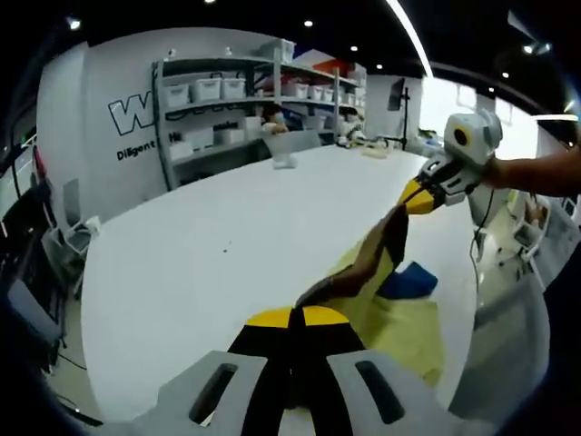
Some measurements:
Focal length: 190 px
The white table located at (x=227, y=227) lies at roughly 0.55 m from the camera.
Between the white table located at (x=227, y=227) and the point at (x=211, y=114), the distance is 2.41 m.
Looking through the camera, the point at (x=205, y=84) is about 1.47 m away.
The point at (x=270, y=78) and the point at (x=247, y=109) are 0.64 m apart.
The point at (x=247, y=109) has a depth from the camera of 2.60 m.
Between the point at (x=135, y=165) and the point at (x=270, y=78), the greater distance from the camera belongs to the point at (x=270, y=78).
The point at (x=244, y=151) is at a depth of 2.74 m.
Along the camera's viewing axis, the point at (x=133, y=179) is 1.72 m out.
